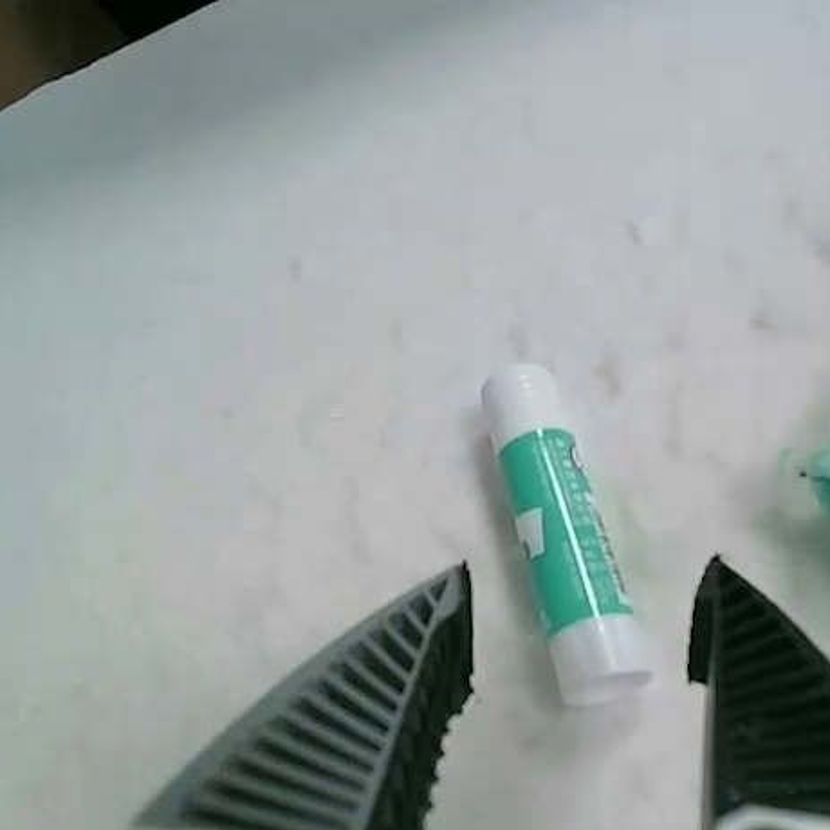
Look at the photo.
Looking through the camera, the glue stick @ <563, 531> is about 19.1 cm away.
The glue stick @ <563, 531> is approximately 2.1 cm in width.
